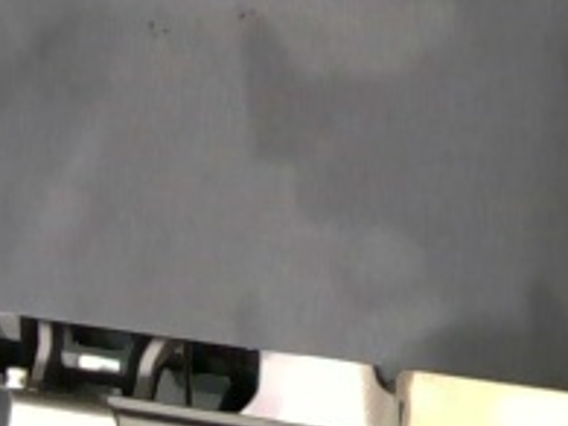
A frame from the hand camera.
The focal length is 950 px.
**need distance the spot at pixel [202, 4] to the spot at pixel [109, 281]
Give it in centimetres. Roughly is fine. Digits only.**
11

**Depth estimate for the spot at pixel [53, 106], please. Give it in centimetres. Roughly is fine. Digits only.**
33

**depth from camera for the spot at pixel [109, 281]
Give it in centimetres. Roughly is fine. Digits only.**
35

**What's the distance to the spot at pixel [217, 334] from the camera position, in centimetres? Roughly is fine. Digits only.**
35

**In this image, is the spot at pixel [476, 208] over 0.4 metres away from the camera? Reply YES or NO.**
NO

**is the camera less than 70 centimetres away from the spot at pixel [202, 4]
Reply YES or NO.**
YES

